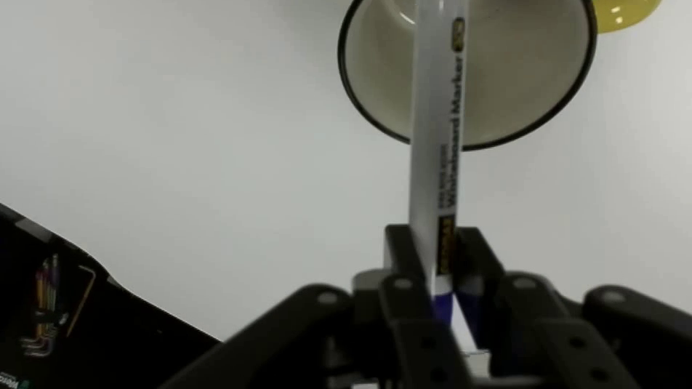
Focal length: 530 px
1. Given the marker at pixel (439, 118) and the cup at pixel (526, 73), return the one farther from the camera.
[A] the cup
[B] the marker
[A]
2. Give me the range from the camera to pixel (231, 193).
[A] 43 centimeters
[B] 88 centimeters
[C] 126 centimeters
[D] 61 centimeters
[A]
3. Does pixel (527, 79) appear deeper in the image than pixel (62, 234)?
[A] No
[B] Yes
[A]
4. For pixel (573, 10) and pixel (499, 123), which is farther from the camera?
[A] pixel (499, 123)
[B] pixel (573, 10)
[A]
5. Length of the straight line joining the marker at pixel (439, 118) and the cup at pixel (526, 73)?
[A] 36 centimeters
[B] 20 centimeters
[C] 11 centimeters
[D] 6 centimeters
[C]
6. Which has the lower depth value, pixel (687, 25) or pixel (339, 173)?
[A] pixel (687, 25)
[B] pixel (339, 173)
[A]
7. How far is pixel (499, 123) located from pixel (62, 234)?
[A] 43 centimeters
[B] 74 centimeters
[A]
